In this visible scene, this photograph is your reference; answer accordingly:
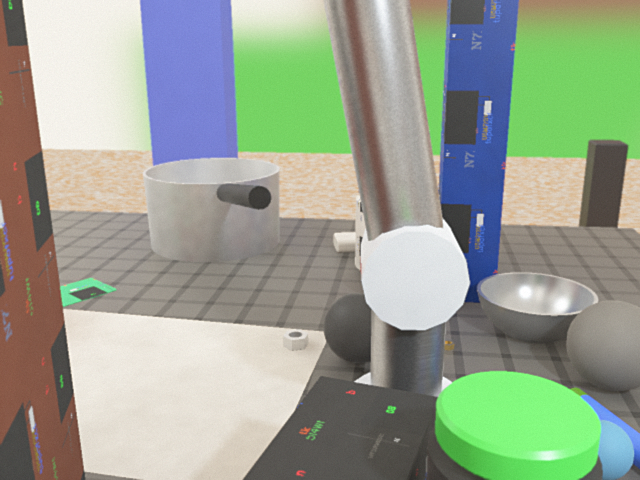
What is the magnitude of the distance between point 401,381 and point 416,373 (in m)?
0.010

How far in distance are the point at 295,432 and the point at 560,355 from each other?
0.317 metres

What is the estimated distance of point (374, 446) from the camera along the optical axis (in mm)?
301

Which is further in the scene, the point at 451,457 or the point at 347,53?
the point at 347,53

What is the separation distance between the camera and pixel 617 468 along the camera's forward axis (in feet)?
1.236

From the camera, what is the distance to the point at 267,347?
564 millimetres

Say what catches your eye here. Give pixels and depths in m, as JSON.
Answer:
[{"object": "pot", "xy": [205, 213], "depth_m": 0.760}, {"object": "plug", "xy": [344, 242], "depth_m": 0.802}]

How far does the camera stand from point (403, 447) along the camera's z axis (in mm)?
300

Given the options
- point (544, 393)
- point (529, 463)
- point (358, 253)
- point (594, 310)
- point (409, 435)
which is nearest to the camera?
point (529, 463)

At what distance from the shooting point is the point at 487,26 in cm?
57.9

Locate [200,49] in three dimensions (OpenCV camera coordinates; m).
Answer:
(-0.358, -0.571, 1.970)

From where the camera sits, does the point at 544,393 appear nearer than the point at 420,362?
Yes

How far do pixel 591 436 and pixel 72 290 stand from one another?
0.580 m

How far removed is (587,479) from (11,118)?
0.261 meters

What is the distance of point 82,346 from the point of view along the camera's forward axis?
568 mm

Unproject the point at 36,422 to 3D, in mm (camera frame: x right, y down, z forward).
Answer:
(-119, 77, 277)

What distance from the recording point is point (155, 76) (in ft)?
6.605

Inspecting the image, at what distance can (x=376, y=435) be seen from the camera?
30.9 centimetres
